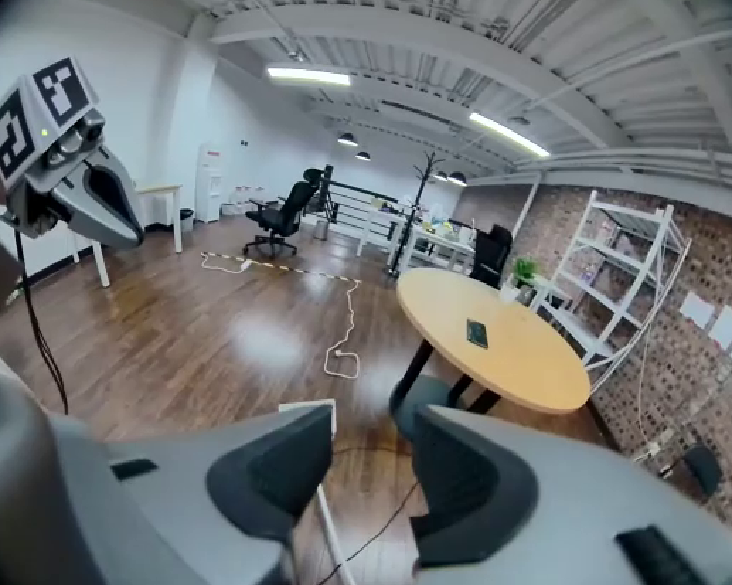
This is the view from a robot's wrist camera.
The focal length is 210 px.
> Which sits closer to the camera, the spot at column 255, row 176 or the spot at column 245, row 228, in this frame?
The spot at column 245, row 228, I think.
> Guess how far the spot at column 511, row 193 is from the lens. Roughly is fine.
Looks like 4.3 m.
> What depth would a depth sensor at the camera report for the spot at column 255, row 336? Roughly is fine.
It's about 1.4 m away.
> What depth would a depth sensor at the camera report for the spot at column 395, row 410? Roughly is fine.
It's about 1.1 m away.
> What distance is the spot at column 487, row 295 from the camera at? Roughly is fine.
The camera is 1.1 m from the spot at column 487, row 295.
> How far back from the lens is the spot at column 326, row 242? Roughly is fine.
Depth: 3.5 m.
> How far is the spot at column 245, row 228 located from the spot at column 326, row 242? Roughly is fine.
Straight line: 1.3 m.
